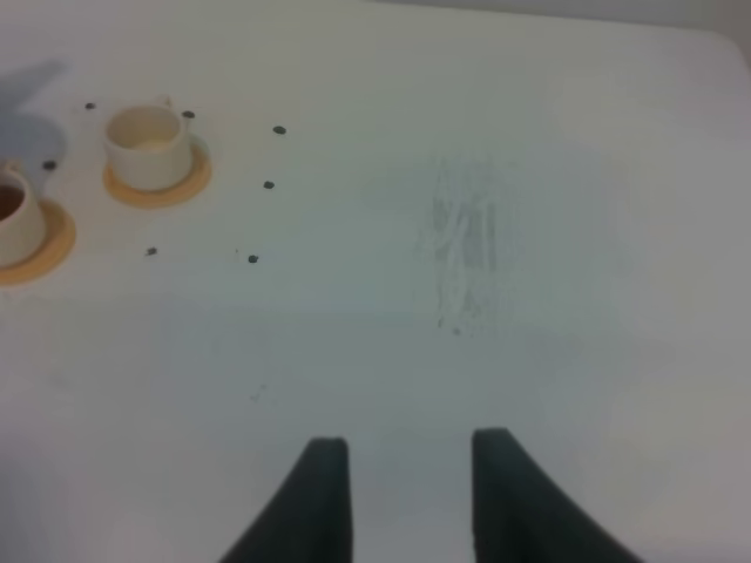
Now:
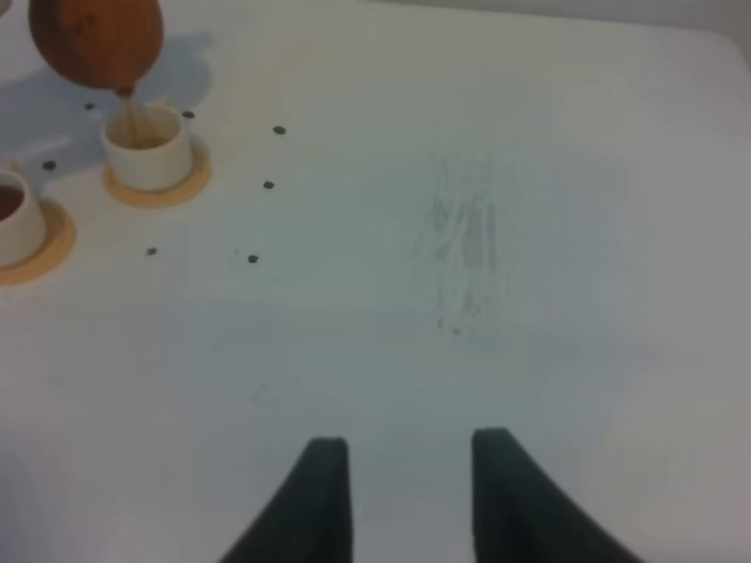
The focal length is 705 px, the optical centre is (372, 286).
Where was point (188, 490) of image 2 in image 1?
[187, 491]
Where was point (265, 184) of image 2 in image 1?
[265, 184]
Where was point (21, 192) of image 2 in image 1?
[22, 192]
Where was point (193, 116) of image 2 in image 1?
[193, 116]
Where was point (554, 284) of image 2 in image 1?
[554, 284]
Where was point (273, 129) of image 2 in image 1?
[274, 129]
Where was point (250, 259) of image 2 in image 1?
[250, 260]
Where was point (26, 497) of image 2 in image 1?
[25, 498]
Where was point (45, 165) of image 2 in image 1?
[45, 165]
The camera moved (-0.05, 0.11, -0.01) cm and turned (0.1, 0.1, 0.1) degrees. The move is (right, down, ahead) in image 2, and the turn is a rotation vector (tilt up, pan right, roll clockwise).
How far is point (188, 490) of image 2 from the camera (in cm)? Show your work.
Match in image 1: (187, 491)
Lens distortion: small
Corrected for the turn = (187, 491) rotated by (-0.1, -0.1, -0.1) degrees = (186, 493)
Disparity in y = 493 - 490 = 3 px, too small to triangulate
Depth by eye: about 34.0 cm
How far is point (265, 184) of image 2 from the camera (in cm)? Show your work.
Match in image 1: (265, 184)
Lens distortion: small
Corrected for the turn = (265, 184) rotated by (-0.1, -0.1, -0.1) degrees = (264, 185)
Disparity in x = 264 - 265 = -1 px, too small to triangulate
Depth by eye: about 47.7 cm
